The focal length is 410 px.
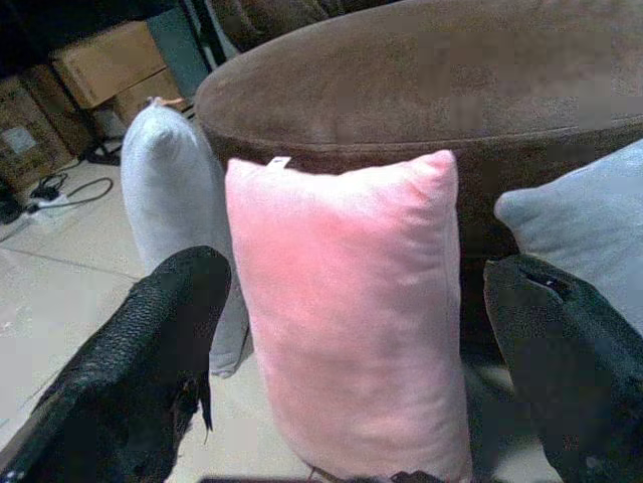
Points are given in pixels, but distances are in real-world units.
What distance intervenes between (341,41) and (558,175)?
0.935 ft

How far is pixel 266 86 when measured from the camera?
47.6 cm

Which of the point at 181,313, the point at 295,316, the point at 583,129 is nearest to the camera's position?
the point at 181,313

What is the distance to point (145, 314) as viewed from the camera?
0.07 metres

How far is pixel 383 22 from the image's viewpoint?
482 millimetres

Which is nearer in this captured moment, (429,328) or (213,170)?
(429,328)

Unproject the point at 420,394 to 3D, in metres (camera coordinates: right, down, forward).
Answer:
(0.087, 0.137, 0.366)

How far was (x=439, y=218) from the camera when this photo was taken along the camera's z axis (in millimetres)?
296

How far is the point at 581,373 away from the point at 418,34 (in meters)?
0.43

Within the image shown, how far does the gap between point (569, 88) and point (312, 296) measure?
26.4 cm

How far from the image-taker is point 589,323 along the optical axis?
0.07 meters

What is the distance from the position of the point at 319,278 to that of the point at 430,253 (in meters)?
0.09

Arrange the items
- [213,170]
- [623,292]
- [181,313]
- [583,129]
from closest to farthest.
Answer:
[181,313] → [623,292] → [583,129] → [213,170]

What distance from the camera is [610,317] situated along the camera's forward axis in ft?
0.22

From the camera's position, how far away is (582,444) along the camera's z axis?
0.07 m

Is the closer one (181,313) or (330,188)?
(181,313)

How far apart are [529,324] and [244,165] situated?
15.90 inches

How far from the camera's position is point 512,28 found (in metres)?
0.37

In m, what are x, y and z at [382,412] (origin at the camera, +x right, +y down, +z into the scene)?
(0.055, 0.157, 0.378)

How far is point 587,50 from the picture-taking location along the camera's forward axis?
325 millimetres

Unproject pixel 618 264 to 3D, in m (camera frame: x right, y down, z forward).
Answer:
(0.186, 0.014, 0.255)

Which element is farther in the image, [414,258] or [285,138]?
[285,138]

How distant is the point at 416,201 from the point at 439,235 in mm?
33
